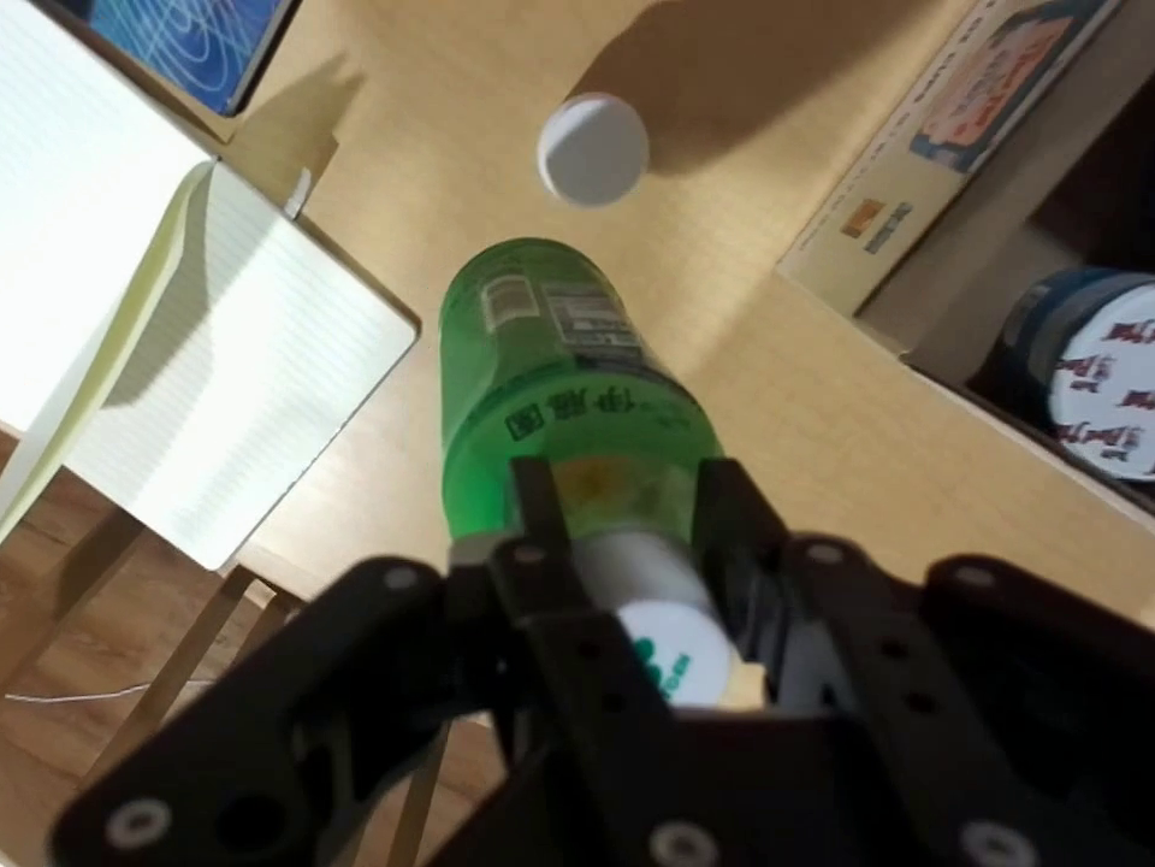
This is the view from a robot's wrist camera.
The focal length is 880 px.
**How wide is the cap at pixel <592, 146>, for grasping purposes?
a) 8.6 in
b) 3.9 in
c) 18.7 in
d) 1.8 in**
d

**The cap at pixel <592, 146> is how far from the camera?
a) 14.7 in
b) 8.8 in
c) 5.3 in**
a

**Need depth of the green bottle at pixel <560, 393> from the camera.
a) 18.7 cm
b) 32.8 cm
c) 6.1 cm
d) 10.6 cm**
a

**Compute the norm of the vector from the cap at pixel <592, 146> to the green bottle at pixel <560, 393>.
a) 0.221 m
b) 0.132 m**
a

